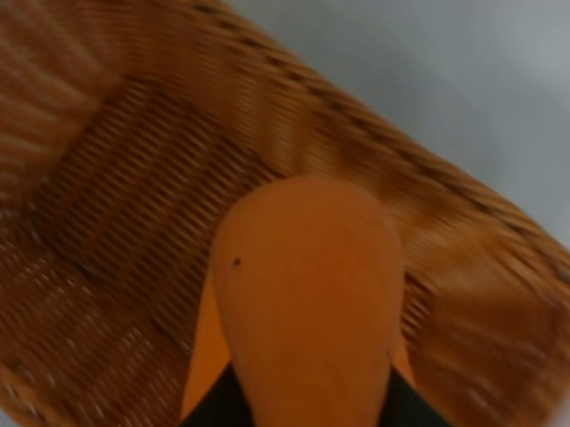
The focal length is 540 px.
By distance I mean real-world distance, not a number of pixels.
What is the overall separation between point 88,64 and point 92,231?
8.5 centimetres

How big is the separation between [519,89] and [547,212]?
7.0 cm

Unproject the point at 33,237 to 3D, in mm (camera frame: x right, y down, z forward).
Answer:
(-132, 12, 286)

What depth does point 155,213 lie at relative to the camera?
28.6 centimetres

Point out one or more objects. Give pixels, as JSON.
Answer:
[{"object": "orange", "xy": [307, 294]}]

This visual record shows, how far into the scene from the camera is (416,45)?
1.003ft

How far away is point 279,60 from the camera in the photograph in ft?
0.719

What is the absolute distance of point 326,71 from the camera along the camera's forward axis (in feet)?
0.999

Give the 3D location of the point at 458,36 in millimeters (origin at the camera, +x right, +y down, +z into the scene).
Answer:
(96, -100, 307)

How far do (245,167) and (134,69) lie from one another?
0.077 m

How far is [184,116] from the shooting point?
289 mm

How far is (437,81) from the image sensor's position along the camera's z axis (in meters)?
0.306

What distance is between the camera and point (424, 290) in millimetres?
286

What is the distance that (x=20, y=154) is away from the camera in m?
0.275
